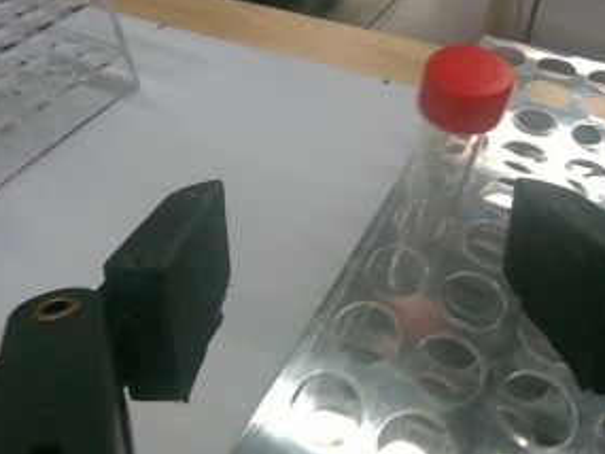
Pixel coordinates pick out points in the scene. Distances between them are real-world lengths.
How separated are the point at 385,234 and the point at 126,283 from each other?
0.314 ft

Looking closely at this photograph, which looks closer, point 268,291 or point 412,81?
point 268,291

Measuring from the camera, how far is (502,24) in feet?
4.771

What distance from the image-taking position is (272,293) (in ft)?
0.732

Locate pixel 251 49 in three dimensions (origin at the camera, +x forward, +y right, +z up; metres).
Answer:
(0.363, -0.039, 0.140)

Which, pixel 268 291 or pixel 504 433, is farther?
pixel 268 291

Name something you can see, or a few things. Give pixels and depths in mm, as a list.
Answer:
- metal rack (563, 121): 182 mm

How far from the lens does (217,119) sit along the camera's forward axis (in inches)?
12.15

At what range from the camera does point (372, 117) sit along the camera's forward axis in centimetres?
30.3

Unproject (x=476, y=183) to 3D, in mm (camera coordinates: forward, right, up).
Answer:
(164, 63, 16)

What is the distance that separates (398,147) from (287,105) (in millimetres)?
83

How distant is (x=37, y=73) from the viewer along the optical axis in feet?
0.961

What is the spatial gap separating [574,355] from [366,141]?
0.224 m

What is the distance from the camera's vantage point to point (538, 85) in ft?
0.656

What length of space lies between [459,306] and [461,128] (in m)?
0.054

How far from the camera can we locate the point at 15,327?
67mm

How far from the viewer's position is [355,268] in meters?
0.143
